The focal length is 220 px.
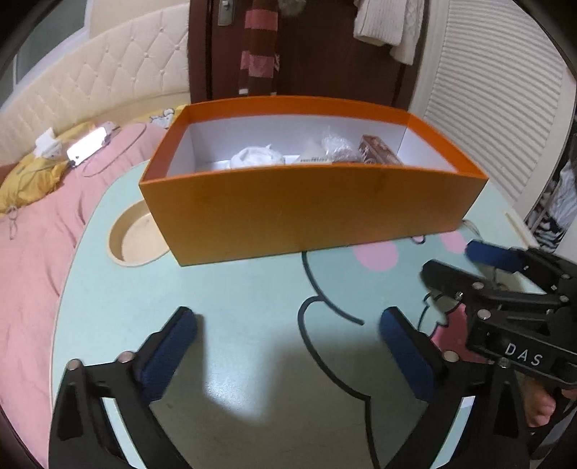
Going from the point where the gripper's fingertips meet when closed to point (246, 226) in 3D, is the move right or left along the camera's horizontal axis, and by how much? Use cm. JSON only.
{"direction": "left", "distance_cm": 2.2}

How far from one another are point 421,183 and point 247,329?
0.13 metres

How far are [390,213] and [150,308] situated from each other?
0.535ft

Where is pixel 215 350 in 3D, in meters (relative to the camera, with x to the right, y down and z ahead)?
(-0.039, 0.055, 0.103)

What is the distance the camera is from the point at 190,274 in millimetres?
131

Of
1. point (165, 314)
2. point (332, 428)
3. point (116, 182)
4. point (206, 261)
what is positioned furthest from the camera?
point (116, 182)

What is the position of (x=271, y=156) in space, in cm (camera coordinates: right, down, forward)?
(-1.3, -6.6, 15.6)

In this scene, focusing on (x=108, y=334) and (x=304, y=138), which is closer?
(x=108, y=334)

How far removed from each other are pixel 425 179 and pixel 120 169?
0.54 m

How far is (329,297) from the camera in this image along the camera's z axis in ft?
0.42

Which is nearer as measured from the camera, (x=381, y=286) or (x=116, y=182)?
(x=381, y=286)

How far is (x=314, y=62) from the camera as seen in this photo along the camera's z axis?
0.53 meters

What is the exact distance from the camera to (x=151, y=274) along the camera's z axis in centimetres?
12.8

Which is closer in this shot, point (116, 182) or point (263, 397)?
point (263, 397)

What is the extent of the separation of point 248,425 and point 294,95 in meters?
0.80

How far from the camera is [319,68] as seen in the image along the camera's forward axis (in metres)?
0.55

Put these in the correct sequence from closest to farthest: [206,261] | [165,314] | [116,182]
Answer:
[165,314] < [206,261] < [116,182]

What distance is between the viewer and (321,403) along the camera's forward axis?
89mm

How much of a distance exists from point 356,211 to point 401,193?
3.1cm

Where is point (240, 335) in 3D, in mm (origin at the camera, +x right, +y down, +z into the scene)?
(-26, 48, 110)

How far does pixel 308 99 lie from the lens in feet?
0.57

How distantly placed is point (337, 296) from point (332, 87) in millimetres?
752

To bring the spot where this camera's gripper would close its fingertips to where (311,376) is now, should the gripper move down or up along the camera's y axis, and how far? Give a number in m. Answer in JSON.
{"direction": "down", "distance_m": 0.031}

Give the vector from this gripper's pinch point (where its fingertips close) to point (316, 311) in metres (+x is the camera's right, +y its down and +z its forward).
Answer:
(0.016, 0.003, -0.009)

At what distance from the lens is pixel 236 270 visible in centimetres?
13.5

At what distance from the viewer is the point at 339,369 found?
10.1 cm

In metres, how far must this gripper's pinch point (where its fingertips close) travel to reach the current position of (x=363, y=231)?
0.07
